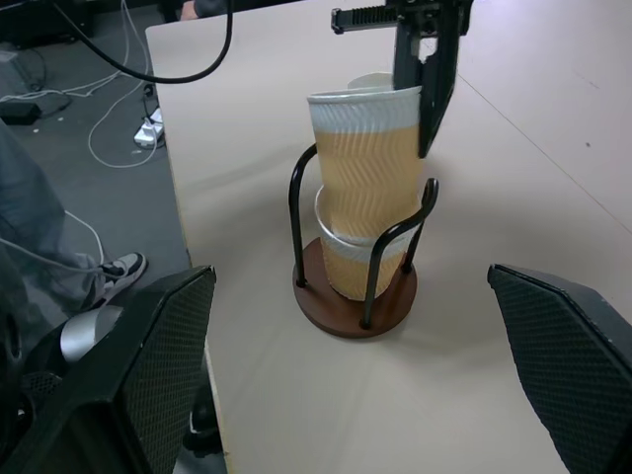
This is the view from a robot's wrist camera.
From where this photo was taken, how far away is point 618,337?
6.5cm
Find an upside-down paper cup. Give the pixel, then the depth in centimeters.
no upside-down paper cup in view
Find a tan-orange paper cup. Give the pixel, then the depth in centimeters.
371,157, 21.2cm
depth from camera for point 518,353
9.1cm
